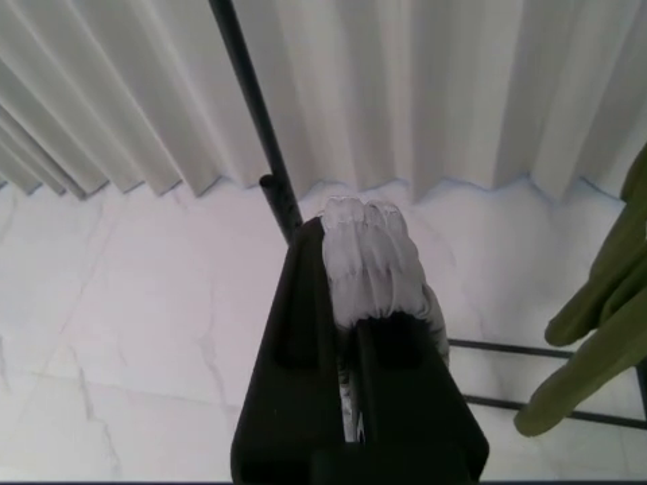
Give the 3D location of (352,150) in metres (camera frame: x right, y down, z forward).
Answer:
(0.090, -0.292, 1.393)

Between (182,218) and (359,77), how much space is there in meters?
0.845

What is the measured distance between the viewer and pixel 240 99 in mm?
1296

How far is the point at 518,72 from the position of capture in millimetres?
1078

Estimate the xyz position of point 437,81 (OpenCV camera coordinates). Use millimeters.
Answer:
(291, -414, 1141)

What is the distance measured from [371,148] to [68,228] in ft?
4.077

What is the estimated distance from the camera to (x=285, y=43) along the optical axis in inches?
45.00

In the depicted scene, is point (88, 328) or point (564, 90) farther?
point (88, 328)

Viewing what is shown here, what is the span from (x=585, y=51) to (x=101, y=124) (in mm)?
1360

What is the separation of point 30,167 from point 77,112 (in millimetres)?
500

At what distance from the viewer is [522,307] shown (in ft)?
4.068

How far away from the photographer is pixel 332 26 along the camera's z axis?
1054 mm

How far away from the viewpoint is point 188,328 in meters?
1.374

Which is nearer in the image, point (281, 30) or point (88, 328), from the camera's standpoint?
point (281, 30)

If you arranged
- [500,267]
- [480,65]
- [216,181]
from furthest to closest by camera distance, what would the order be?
[216,181] > [500,267] > [480,65]

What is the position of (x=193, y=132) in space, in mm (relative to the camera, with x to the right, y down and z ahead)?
(-443, -374, 1458)

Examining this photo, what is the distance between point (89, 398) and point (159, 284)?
1.353 ft

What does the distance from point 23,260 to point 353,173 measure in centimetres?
133.0

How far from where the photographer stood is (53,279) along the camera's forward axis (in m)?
1.563

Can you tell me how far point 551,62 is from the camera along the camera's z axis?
1.079m

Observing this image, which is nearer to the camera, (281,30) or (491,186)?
(281,30)

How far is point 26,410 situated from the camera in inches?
50.04

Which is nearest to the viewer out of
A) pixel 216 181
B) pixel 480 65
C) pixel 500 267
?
pixel 480 65
